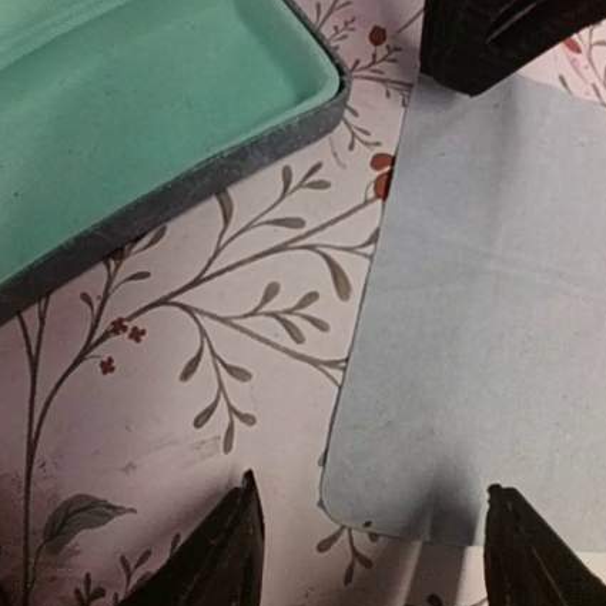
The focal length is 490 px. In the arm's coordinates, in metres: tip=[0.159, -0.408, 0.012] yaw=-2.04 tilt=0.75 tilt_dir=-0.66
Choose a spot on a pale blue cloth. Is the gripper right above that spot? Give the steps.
Pale blue cloth: at (542, 347)
Going straight down, the gripper lands at: (368, 505)
Gap right in the picture ≈ 0.045 m
Gap up in the picture ≈ 0.037 m
Picture right, in the arm's axes = (cos(yaw), sin(yaw)) = (cos(-2.04), sin(-2.04)) = (-0.452, -0.892)
Picture up, in the arm's axes = (-sin(yaw), cos(yaw)) = (0.892, -0.452)
Move = gap right · picture right + gap up · picture up = 0.045 · (-0.452, -0.892) + 0.037 · (0.892, -0.452) = (0.013, -0.057) m
New position = tip + move = (0.159, -0.408) + (0.013, -0.057) = (0.172, -0.465) m
Distance to move = √(0.013² + (-0.057)²) = 0.058 m
Lined up (within 0.02 m)? 0.058 ≥ 0.02, so no
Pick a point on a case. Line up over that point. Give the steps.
Case: at (114, 73)
Going straight down, the gripper lands at: (368, 505)
Gap right in the picture ≈ -0.073 m
Gap up in the picture ≈ 0.109 m
Picture right, in the arm's axes = (cos(yaw), sin(yaw)) = (cos(-2.04), sin(-2.04)) = (-0.452, -0.892)
Picture up, in the arm's axes = (-sin(yaw), cos(yaw)) = (0.892, -0.452)
Move = gap right · picture right + gap up · picture up = -0.073 · (-0.452, -0.892) + 0.109 · (0.892, -0.452) = (0.130, 0.016) m
New position = tip + move = (0.159, -0.408) + (0.130, 0.016) = (0.289, -0.392) m
Distance to move = √(0.130² + 0.016²) = 0.131 m
Lined up before the move (within 0.02 m)? 0.131 ≥ 0.02, so no
